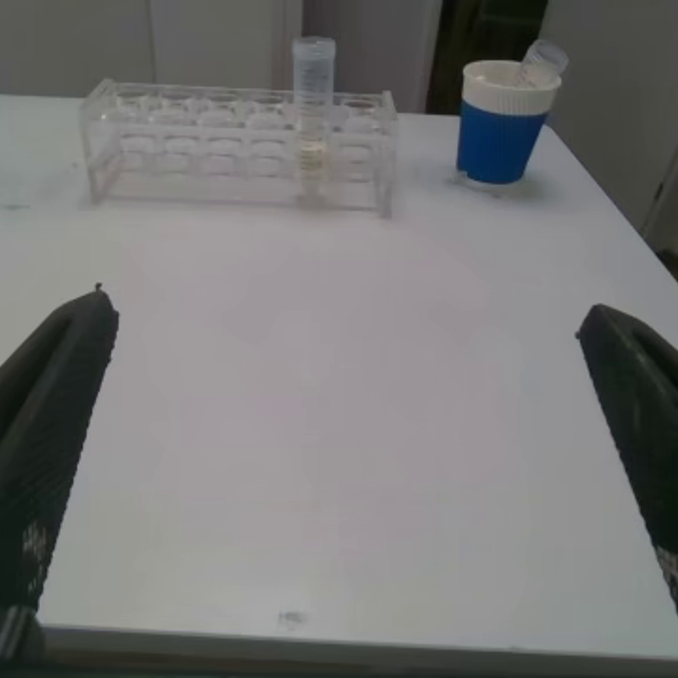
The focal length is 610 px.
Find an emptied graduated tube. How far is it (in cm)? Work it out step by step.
Location: (311, 48)
Opposite edges: (313, 38), (313, 202)
Apparent size = 202 - 38 = 164 px
Physical size ≈ 11.9 cm
Distance = focal length · physical size / apparent size = 610 · 11.9 / 164 = 44.3 cm
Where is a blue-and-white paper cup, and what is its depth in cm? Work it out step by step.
Location: (503, 110)
Opposite edges: (504, 183), (513, 63)
Apparent size = √((513 - 504)² + (183 - 63)²) = 120 px
Physical size ≈ 10.1 cm
Distance = focal length · physical size / apparent size = 610 · 10.1 / 120 = 51.3 cm
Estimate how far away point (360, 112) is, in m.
0.474
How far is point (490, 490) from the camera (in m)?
0.283
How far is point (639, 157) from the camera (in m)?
1.512
